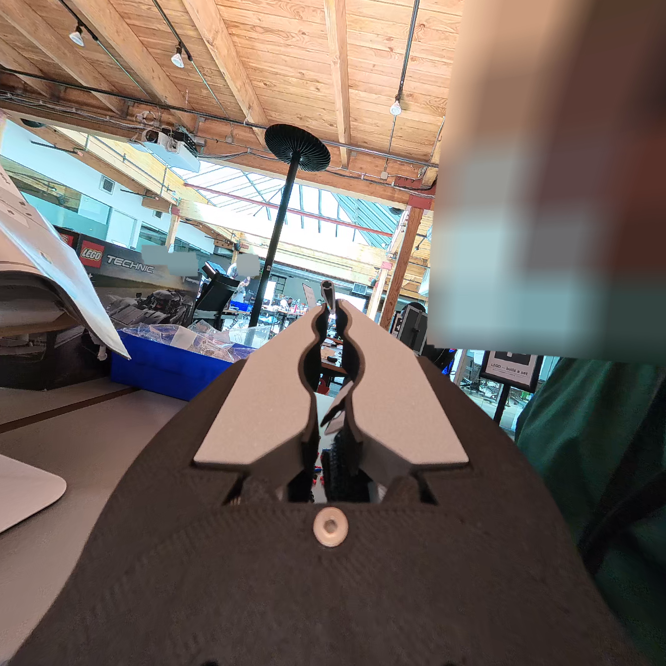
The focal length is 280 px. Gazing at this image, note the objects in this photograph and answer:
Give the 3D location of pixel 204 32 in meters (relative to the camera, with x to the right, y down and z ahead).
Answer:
(-1.171, -2.734, 2.539)

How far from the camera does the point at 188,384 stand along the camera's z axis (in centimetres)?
54.7

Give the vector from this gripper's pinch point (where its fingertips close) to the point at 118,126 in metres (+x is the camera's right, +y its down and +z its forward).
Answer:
(-3.544, -3.402, 4.472)

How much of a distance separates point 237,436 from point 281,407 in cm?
1.3

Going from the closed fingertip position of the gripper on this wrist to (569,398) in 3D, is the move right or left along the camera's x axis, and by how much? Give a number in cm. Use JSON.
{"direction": "right", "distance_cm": 22.9}

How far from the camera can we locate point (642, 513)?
19.7cm

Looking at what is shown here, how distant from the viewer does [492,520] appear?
54 millimetres

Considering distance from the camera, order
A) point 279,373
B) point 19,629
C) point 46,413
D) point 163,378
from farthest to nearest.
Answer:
point 163,378
point 46,413
point 19,629
point 279,373

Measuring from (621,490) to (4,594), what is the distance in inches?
17.44

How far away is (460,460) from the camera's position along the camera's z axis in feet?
0.210

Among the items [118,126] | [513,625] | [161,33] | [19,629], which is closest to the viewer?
[513,625]

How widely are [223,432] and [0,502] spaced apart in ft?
1.123

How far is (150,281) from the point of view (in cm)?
61.2

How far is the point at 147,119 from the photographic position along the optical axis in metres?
4.514

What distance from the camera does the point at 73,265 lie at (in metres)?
0.374

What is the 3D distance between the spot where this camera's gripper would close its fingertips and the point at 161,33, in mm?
4719

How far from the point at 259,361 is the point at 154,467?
0.040 metres

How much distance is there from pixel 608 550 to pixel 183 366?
602 mm

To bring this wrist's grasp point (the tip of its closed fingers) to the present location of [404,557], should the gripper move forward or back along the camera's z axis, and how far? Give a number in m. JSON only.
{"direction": "back", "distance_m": 0.106}

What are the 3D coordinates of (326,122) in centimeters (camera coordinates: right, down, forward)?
(-8.2, -283.4, 376.4)

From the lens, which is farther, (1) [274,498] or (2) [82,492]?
(2) [82,492]

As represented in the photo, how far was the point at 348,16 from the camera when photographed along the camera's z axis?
93.21 inches

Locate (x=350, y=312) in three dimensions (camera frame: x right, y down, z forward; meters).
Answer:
(0.007, -0.009, 0.121)

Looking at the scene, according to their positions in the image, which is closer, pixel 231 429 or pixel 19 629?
pixel 231 429

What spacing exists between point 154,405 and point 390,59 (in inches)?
140.69

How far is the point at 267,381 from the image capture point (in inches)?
3.36

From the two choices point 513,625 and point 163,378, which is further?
point 163,378
